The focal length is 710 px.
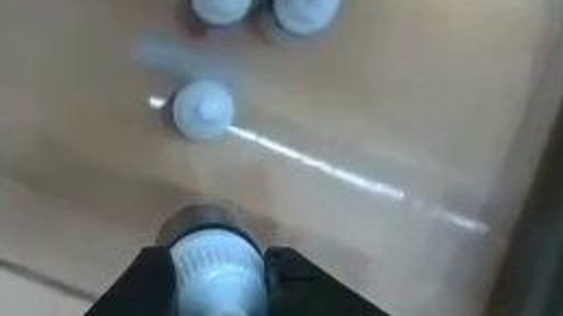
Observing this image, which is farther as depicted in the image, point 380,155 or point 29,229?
point 380,155

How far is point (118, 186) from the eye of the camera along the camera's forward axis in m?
0.239

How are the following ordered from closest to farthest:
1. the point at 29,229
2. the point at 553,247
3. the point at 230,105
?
the point at 230,105
the point at 29,229
the point at 553,247

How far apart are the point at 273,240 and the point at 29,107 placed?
9.7 cm

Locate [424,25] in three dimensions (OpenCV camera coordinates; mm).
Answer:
(49, -47, 265)

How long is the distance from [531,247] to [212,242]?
0.185 meters

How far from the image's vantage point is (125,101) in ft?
0.785

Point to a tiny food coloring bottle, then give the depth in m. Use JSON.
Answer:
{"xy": [214, 277], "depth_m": 0.101}

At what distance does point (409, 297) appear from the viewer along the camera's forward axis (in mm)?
264

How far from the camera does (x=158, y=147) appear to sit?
0.794 feet

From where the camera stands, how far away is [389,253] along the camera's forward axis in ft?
0.861

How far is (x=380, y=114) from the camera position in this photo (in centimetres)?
26.1

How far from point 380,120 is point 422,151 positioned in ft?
0.062

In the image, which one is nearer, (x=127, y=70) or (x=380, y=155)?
(x=127, y=70)

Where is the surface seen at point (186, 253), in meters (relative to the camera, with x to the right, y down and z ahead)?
(-0.014, 0.014, 0.105)

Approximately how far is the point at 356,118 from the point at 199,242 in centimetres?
15.9

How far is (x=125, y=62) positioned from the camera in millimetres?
239

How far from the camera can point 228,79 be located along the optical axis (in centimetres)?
24.8
